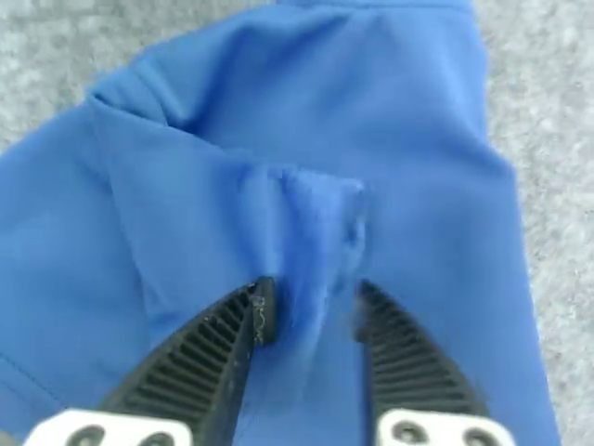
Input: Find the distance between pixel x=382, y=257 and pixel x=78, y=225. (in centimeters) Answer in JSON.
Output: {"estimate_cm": 10.1}
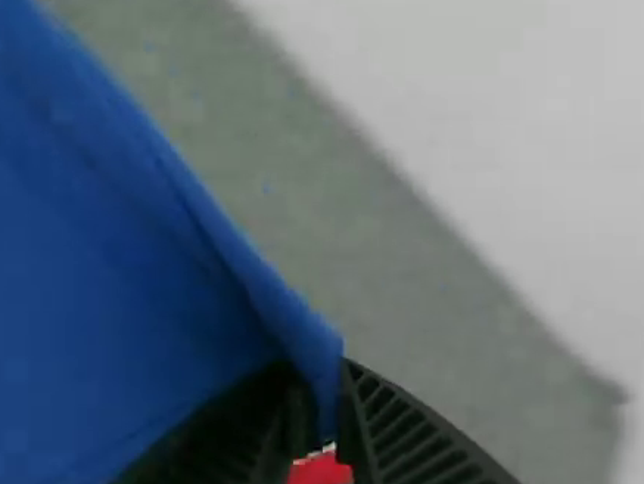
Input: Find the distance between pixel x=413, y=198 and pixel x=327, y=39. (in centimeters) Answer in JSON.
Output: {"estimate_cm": 14.5}
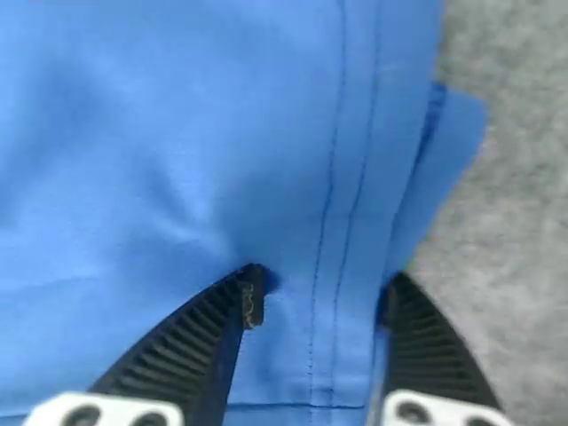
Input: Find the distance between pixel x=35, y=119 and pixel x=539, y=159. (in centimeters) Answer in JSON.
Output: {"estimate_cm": 13.1}
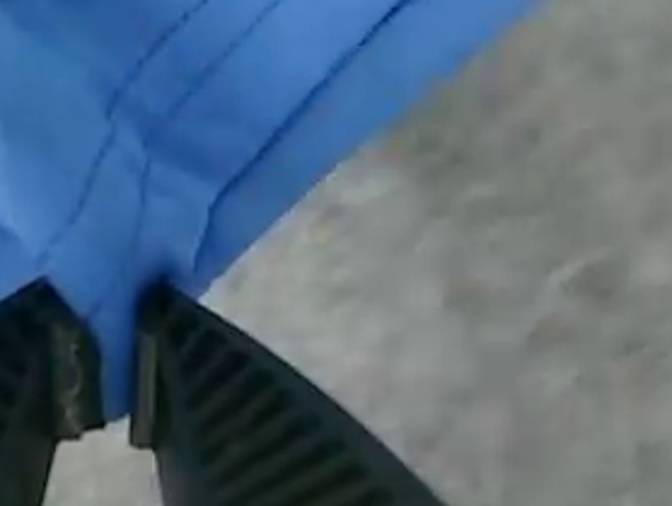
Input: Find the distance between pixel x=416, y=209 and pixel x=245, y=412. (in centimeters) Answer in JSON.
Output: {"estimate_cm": 9.6}
